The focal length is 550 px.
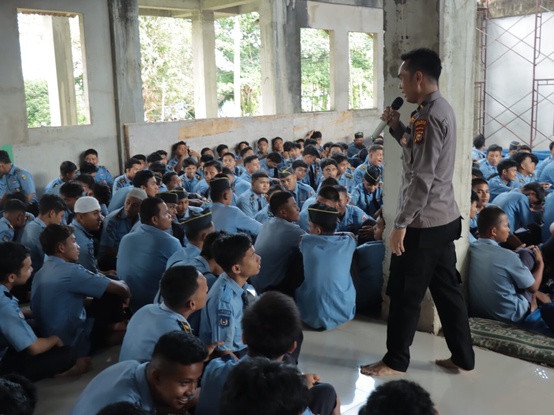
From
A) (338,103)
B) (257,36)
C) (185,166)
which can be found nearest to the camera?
(185,166)

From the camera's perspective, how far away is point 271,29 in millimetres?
11345

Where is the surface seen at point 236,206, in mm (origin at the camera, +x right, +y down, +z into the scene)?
(-415, -14, 5656)

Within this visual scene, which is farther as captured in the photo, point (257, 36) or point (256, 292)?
point (257, 36)

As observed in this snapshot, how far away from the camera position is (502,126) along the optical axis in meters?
14.3

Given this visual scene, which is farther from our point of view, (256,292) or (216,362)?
(256,292)

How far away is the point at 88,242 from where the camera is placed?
4.18 m

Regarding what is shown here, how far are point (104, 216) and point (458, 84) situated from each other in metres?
3.60

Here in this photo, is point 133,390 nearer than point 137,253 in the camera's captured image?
Yes

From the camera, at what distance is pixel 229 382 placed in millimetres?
1634

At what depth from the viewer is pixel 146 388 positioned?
2.00 meters

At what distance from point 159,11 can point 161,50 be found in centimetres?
526

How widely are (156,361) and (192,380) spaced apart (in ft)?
0.50

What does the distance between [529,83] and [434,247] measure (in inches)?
512

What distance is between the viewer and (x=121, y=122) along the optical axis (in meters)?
8.89

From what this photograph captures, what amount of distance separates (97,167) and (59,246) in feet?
15.5

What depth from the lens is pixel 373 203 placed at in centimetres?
601

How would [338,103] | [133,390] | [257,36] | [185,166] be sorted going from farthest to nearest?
[257,36] → [338,103] → [185,166] → [133,390]

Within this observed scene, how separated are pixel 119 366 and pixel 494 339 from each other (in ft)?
7.51

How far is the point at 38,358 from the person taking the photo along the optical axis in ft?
9.91

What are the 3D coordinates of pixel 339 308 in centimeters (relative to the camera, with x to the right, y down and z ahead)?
(42, 68, 371)

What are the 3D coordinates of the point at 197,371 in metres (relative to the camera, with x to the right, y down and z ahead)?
(-0.29, 0.60, 2.01)

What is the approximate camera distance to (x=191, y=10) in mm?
11849
